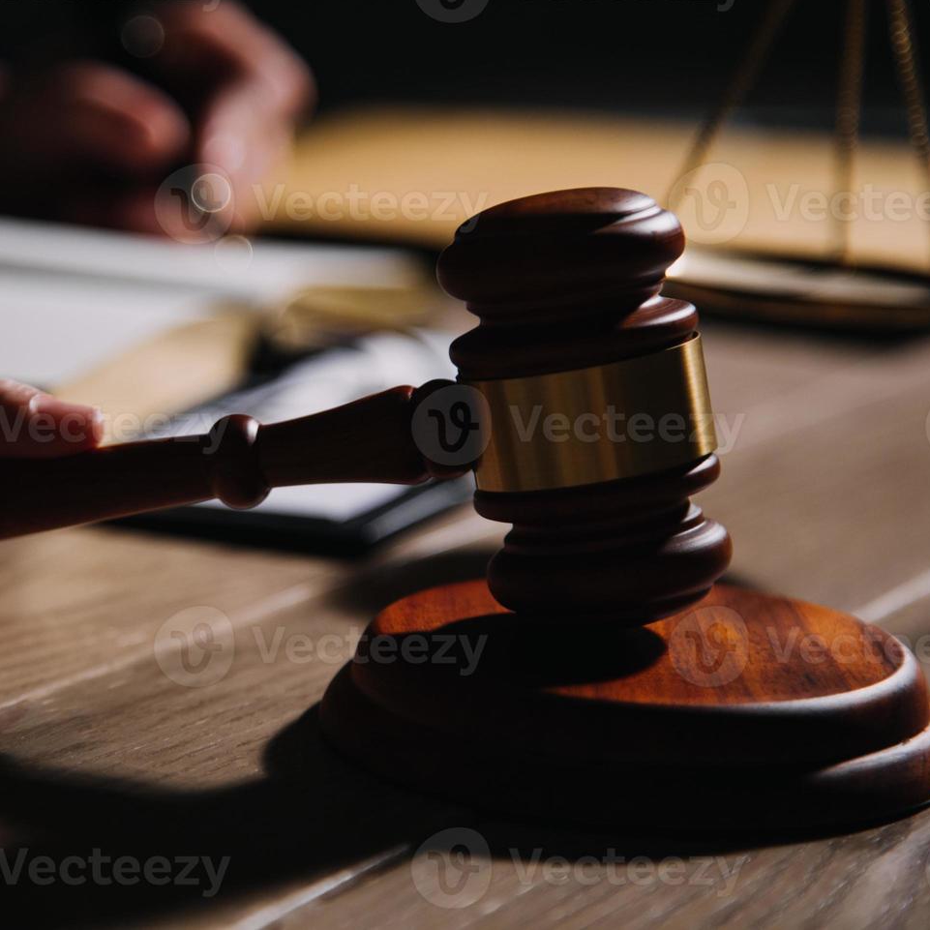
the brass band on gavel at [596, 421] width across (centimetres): 2
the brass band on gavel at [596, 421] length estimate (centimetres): 4
